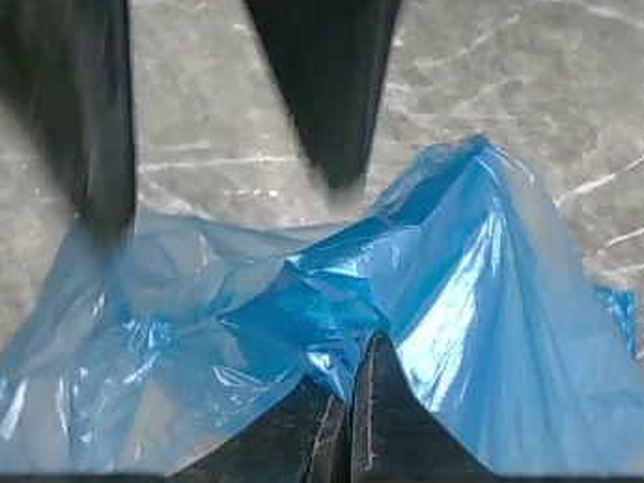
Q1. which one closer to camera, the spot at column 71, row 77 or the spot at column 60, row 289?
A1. The spot at column 71, row 77.

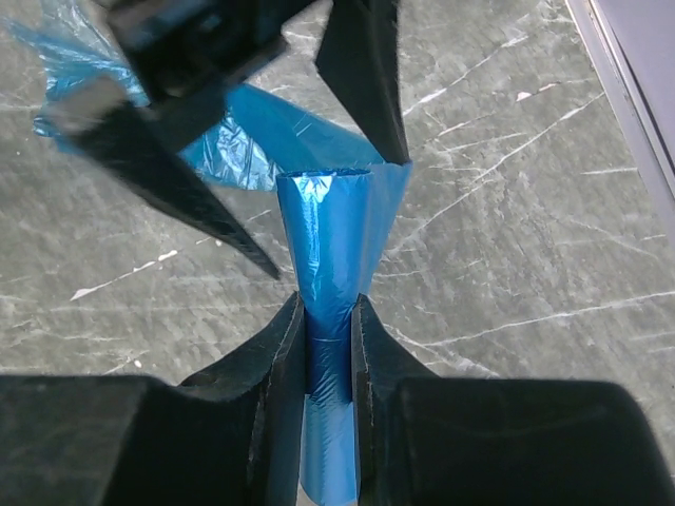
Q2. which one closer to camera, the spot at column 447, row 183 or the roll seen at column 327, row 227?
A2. The roll seen at column 327, row 227.

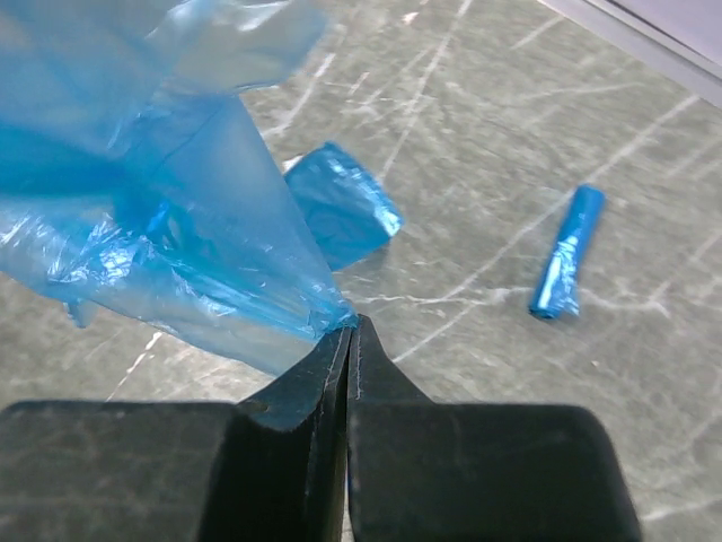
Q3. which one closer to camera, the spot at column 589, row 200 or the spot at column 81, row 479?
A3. The spot at column 81, row 479.

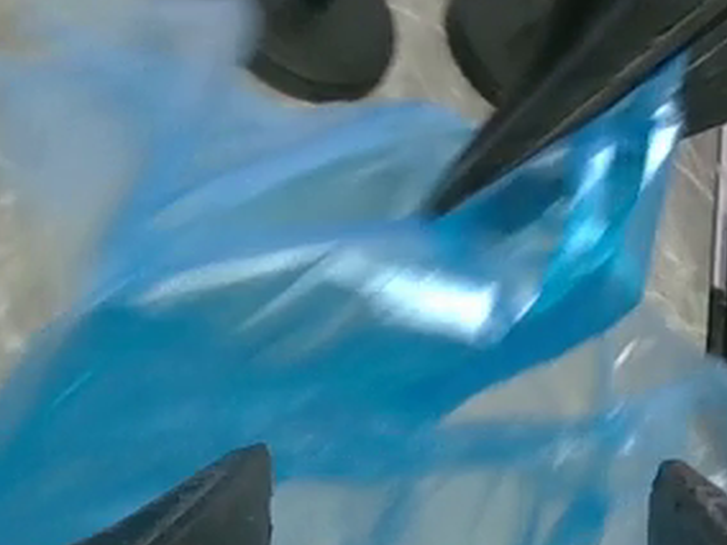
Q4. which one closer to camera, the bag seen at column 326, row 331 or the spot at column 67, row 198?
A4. The bag seen at column 326, row 331.

